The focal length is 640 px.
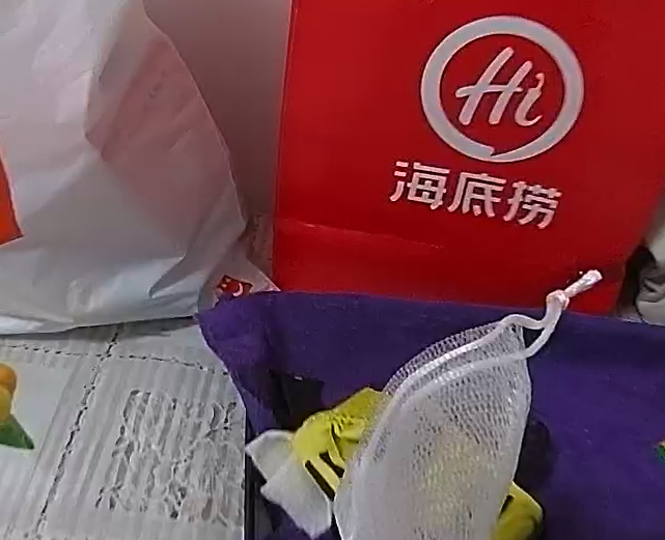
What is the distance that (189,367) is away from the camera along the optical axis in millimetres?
343

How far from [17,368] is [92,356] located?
0.05 meters

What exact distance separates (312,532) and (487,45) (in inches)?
9.77

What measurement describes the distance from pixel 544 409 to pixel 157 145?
25.3 centimetres

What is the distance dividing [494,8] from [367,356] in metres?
0.20

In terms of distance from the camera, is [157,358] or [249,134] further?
[249,134]

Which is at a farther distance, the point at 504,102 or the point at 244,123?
the point at 244,123

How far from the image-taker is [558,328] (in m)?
0.36

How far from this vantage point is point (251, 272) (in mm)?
407

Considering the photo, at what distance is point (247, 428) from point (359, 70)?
0.620ft

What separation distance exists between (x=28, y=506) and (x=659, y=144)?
14.96 inches

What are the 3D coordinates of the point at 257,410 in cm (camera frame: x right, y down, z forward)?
(-3.3, 6.1, 27.3)

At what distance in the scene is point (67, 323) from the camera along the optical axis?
332 mm

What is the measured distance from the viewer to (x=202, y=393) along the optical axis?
329mm

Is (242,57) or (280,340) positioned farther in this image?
(242,57)

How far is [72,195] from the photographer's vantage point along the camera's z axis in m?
0.28

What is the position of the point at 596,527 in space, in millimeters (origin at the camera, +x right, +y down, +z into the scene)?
(131, 124, 279)

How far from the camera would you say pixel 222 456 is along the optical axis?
0.30 m

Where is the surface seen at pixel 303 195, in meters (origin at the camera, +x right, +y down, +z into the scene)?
(-0.017, -0.044, 0.373)

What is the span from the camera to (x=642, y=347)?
0.37 metres

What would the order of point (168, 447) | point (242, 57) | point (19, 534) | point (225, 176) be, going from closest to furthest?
point (19, 534), point (168, 447), point (225, 176), point (242, 57)

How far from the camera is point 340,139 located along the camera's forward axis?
35.0 centimetres

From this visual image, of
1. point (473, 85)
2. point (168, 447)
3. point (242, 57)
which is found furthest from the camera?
point (242, 57)
